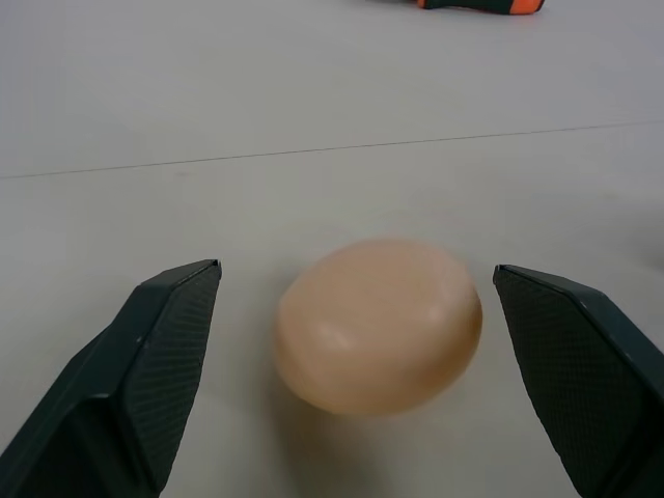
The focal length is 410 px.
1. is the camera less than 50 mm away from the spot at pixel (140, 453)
Nope
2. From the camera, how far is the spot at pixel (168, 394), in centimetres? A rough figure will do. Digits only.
7
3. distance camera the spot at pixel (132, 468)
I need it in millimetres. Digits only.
61
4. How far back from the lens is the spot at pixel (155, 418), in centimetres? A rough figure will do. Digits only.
6
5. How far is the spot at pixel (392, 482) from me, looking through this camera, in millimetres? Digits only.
95
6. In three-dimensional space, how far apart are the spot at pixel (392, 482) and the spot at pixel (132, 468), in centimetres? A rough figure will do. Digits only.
6
